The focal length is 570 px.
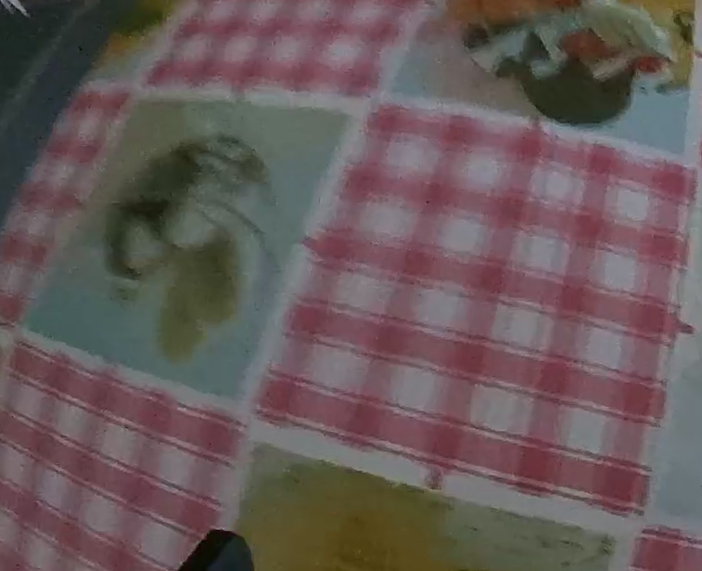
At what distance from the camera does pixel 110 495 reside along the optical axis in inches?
7.02

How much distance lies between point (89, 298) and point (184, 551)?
10.4cm

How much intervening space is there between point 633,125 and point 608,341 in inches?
3.35

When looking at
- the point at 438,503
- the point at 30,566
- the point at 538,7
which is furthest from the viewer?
the point at 538,7

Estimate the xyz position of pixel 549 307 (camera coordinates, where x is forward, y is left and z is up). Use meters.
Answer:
(0.167, -0.061, -0.006)

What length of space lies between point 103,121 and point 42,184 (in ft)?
0.14

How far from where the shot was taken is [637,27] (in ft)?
0.67

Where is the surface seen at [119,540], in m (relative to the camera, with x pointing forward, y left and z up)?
(0.171, 0.084, -0.082)

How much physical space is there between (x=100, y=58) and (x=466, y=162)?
218 millimetres

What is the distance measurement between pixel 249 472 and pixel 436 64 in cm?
16.4

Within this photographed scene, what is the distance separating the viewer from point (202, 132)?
230mm

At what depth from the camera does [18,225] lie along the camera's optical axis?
243 millimetres

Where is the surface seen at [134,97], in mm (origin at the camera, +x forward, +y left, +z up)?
(253, 108, 91)

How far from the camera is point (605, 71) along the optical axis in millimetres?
197

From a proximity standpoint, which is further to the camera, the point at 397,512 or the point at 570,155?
the point at 570,155

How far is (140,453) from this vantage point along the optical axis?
0.18 meters

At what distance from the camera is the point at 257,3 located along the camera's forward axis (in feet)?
0.85

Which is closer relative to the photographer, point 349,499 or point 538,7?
point 349,499

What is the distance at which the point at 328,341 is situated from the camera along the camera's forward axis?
18.0 centimetres

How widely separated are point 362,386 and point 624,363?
0.264ft

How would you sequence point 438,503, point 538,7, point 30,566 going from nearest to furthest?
point 438,503 → point 30,566 → point 538,7

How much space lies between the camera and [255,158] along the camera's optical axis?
8.54 inches

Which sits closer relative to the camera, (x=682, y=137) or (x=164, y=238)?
(x=682, y=137)
